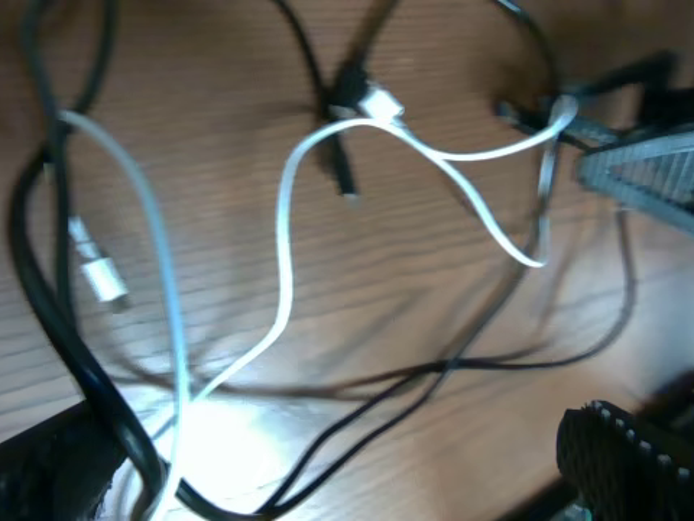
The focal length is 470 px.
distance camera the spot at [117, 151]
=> It's 18.6 centimetres away.
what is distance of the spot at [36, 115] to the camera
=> Around 17.5 centimetres.
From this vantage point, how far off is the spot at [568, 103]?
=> Its depth is about 29.0 centimetres.
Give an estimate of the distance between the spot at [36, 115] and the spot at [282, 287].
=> Straight line: 12.4 centimetres.
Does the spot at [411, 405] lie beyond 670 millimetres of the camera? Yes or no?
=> no
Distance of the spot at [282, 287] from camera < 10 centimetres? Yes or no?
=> no
